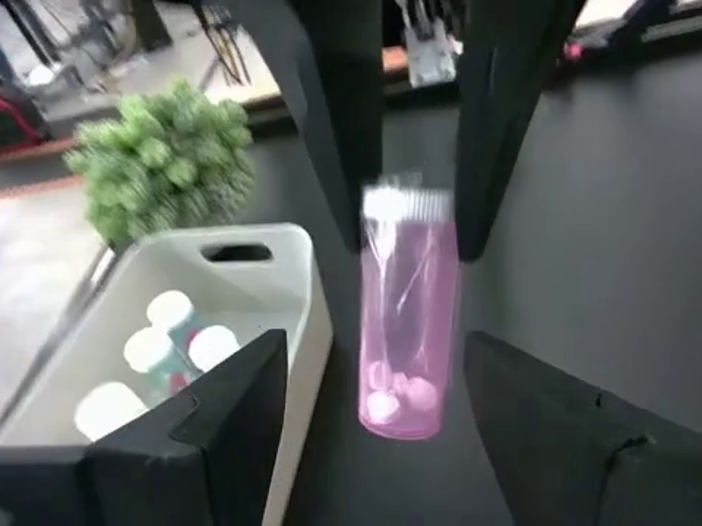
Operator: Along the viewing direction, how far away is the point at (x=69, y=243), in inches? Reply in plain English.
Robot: The point at (x=69, y=243) has a depth from the camera of 82.5 inches.
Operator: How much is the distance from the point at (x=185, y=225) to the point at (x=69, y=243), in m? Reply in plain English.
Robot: Measured in 3D, the distance from the point at (x=185, y=225) to the point at (x=69, y=243) is 2.080 metres.
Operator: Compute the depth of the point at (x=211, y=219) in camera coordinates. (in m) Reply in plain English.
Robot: From the lens, the point at (x=211, y=219) is about 0.376 metres away.
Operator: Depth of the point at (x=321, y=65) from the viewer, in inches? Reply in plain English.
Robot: The distance between the lens and the point at (x=321, y=65) is 4.2 inches.
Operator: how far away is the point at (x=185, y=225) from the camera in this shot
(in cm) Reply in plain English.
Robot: Looking through the camera, the point at (x=185, y=225) is about 36.5 centimetres away.
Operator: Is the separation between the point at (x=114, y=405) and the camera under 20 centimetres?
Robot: No
